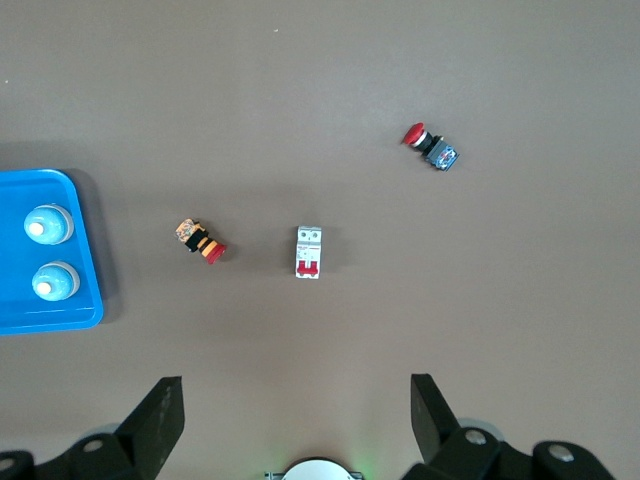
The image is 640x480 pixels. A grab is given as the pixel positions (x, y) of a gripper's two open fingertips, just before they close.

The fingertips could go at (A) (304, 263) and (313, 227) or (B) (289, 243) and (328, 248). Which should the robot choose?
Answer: B

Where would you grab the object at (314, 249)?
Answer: [[291, 250], [326, 251]]

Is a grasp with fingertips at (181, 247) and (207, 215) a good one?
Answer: Yes

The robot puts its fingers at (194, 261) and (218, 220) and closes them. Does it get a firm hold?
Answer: Yes

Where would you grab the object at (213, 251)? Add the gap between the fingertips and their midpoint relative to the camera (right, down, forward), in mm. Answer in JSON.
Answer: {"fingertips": [[180, 220], [226, 254]], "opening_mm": 90, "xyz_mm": [-190, -6, 620]}

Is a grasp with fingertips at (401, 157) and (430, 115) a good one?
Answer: Yes

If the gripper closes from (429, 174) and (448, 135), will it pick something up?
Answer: Yes

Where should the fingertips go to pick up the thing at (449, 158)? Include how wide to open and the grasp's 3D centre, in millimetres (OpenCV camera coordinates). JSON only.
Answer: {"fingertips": [[417, 162], [441, 132]], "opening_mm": 56, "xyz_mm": [163, -144, 588]}

